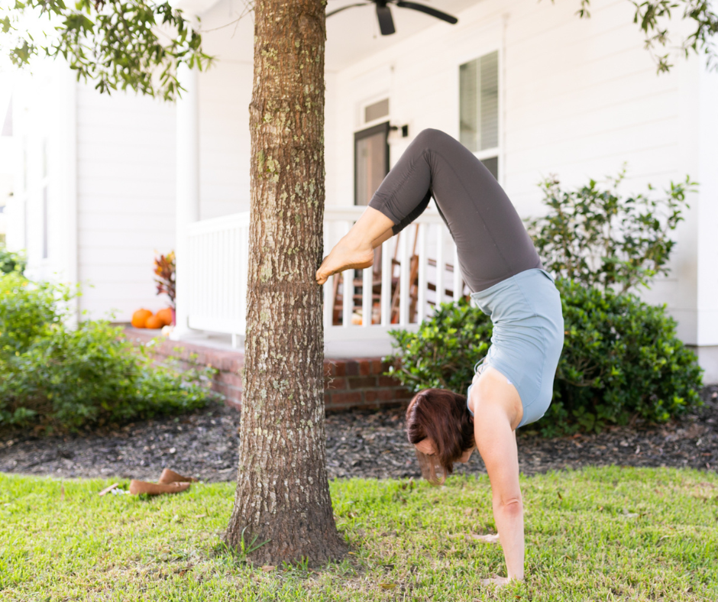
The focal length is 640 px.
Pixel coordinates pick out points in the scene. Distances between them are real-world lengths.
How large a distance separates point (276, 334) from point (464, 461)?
28.6 inches

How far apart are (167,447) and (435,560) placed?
2259mm

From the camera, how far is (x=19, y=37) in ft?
8.82

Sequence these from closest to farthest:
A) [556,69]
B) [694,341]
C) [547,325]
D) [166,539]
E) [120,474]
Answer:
1. [547,325]
2. [166,539]
3. [120,474]
4. [694,341]
5. [556,69]

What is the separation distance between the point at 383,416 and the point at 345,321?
757 millimetres

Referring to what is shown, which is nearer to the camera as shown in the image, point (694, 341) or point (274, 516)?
point (274, 516)

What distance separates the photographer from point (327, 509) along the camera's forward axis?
2166 mm

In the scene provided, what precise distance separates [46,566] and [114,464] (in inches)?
61.9

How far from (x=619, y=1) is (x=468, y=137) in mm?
1970

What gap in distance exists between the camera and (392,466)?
3404mm

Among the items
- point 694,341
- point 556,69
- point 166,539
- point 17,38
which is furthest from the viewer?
point 556,69

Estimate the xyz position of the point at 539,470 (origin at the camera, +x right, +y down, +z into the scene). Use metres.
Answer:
(0.93, 0.87, 3.30)

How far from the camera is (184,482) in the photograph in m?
3.00

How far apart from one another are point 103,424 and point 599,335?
3293mm

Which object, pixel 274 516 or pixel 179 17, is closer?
pixel 274 516

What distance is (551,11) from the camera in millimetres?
5621

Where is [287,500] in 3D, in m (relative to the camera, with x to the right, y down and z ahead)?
(-0.23, 0.65, 2.08)

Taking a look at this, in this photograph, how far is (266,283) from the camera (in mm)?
2047

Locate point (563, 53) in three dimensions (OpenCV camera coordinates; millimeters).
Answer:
(1762, -2137, 5539)

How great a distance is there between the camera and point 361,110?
8.48 metres

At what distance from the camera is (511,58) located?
6.04 metres

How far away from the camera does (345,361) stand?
4562mm

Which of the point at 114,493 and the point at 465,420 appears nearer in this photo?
the point at 465,420
